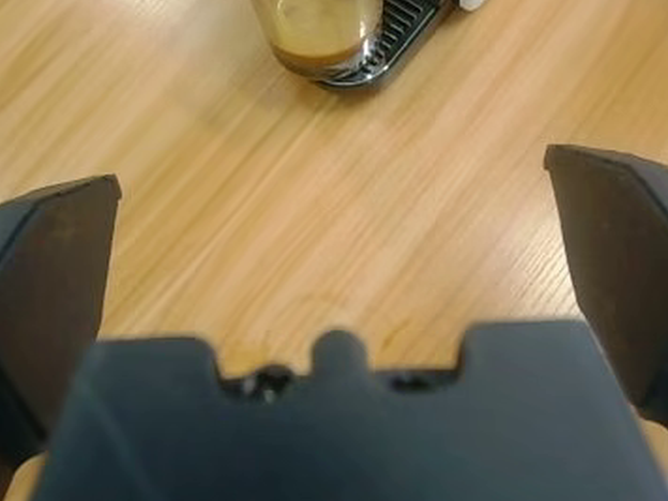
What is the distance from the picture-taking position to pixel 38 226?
88 mm

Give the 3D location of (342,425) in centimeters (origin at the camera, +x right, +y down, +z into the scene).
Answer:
(0.1, 1.6, 5.2)

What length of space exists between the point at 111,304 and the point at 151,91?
0.132 meters

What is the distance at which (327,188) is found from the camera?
312 millimetres

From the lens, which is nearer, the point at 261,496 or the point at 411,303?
the point at 261,496

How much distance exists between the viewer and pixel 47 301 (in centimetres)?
8.9

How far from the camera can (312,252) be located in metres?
0.303

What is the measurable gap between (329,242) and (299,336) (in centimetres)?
5.3

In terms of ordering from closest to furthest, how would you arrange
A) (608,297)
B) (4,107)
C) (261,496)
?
(261,496) < (608,297) < (4,107)

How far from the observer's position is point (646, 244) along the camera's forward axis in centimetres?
8.5

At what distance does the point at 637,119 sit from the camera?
305 millimetres

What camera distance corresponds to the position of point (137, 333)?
0.301 metres

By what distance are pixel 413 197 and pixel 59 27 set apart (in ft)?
0.846

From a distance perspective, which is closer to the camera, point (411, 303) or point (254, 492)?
point (254, 492)

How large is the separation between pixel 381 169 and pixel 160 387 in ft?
0.875

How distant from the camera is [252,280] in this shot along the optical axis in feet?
0.992

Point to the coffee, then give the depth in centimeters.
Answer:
(319, 30), 26.3 centimeters

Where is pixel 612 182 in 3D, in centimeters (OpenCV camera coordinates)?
(4.7, -1.1, 9.4)
